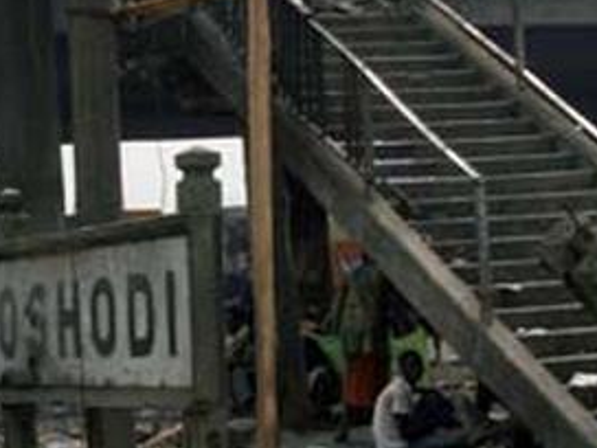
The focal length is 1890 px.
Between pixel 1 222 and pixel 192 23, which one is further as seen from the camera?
pixel 192 23

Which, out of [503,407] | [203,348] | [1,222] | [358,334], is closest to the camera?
[203,348]

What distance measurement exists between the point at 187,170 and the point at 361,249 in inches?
306

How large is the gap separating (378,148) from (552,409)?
4112 millimetres

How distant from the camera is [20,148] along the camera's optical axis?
1174 inches

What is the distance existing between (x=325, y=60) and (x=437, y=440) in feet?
12.4

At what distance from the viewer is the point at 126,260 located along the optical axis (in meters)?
7.12

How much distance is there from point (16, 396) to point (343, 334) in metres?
8.08

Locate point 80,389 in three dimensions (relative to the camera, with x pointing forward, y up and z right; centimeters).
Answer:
(741, -65, -86)

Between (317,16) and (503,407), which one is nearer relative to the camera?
(503,407)

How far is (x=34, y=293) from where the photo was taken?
25.7 feet

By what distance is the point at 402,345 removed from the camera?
14501 mm

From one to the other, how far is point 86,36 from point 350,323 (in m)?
6.92

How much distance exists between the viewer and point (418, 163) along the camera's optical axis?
15.4m

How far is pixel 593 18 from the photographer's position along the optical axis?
44.4m

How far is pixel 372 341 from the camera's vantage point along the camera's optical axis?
15.6 m

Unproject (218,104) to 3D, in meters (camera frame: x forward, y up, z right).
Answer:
(17.40, 1.10, -0.74)

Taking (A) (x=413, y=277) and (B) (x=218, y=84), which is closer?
(A) (x=413, y=277)

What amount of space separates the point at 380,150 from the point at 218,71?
1.91m

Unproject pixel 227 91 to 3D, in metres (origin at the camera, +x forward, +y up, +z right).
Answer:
(16.48, 1.15, -0.62)

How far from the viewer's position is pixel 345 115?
49.0 ft

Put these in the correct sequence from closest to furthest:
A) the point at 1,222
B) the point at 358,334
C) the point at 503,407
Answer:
1. the point at 1,222
2. the point at 503,407
3. the point at 358,334

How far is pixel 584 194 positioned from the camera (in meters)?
15.4
